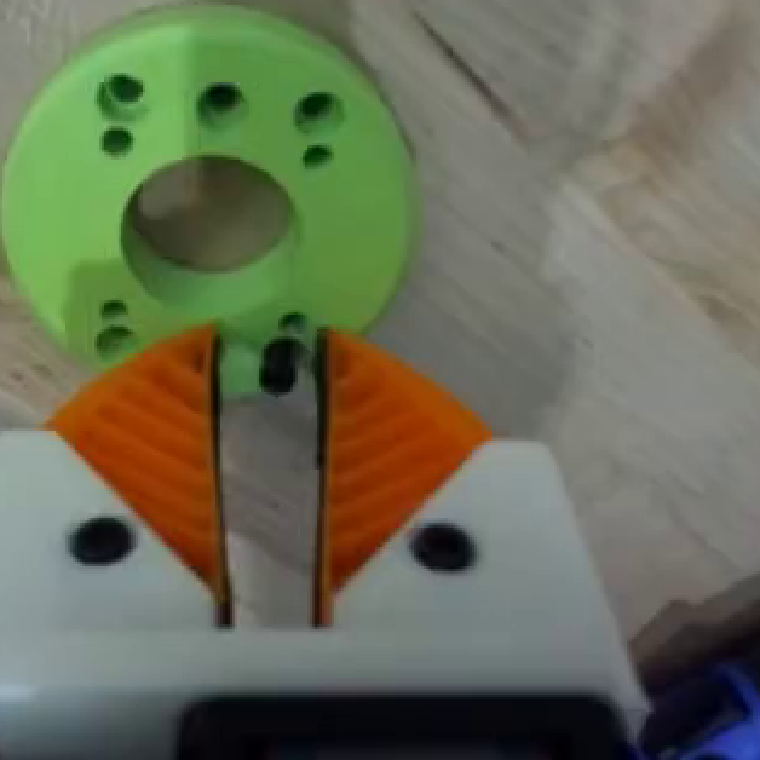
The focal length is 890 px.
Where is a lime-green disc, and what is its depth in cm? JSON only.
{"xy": [204, 81], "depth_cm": 16.8}
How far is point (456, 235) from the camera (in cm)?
21.1
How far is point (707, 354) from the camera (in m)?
0.23
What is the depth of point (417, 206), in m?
0.19
